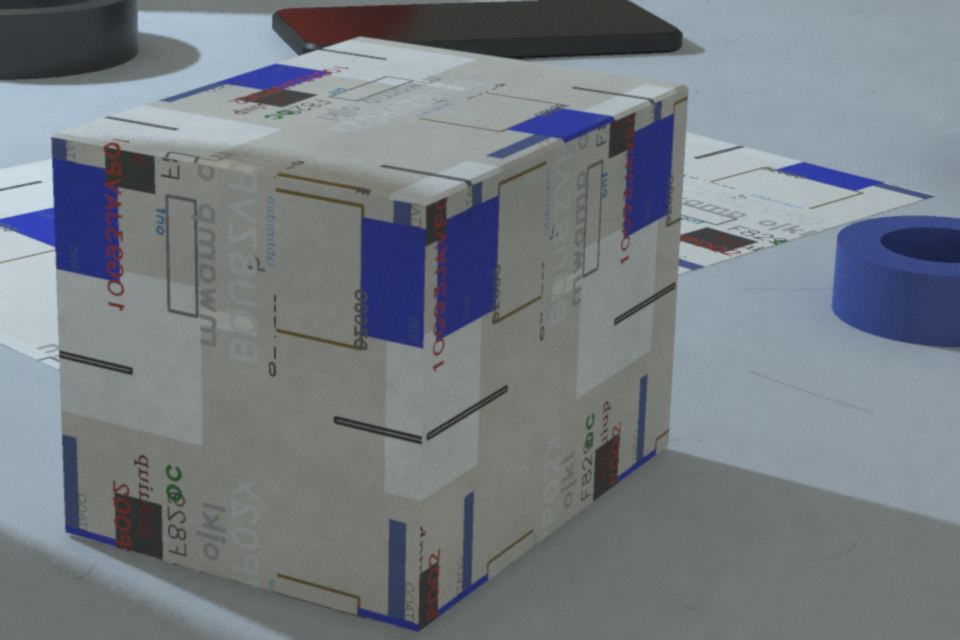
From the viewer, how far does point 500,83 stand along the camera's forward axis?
485 millimetres

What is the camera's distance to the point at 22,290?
609 mm

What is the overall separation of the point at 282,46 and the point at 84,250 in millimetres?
473

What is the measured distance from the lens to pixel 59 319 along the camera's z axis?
44.8 cm

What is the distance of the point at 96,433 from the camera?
0.451 metres

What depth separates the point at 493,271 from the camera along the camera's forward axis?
0.425 meters

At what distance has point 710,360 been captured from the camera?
572 millimetres

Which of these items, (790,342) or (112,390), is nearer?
(112,390)

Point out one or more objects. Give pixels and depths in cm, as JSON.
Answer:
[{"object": "phone", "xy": [488, 27], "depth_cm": 90.8}]

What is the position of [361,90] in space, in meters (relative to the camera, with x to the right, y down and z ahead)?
(-0.025, -0.047, 0.475)

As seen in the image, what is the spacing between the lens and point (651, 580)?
451mm

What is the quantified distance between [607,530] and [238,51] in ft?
1.513

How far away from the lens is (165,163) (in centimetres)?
42.4

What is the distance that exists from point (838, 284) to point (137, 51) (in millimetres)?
370

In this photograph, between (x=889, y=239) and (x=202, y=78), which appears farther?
(x=202, y=78)

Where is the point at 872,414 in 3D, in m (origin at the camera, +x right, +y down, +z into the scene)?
(0.092, 0.022, 0.539)

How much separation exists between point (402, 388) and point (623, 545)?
7.7cm

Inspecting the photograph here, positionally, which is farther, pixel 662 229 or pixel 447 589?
pixel 662 229
